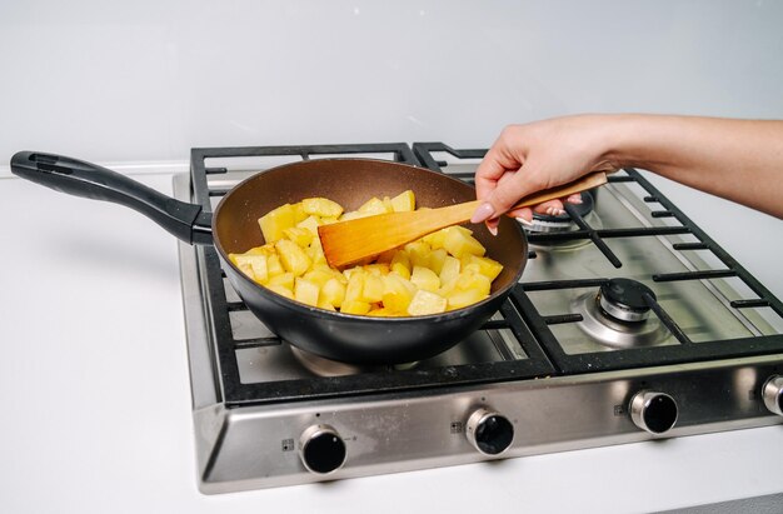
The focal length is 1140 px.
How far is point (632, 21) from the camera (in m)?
1.33
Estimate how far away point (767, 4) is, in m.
1.36
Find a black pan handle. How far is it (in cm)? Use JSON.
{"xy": [114, 191], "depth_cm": 100.3}
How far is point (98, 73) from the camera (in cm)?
118.9
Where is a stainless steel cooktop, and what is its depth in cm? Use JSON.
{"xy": [510, 378], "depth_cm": 94.2}
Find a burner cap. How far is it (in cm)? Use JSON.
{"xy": [624, 299], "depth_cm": 105.6}
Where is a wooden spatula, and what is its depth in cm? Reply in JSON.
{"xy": [418, 224], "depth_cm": 98.4}
